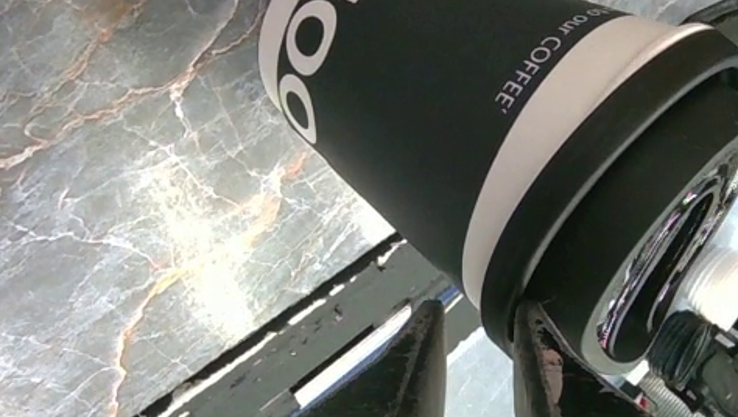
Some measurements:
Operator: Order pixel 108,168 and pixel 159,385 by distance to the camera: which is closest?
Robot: Pixel 108,168.
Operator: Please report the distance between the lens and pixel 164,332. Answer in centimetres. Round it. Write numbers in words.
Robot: Twenty-four centimetres.
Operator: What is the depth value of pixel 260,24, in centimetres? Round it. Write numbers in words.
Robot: Twenty centimetres.
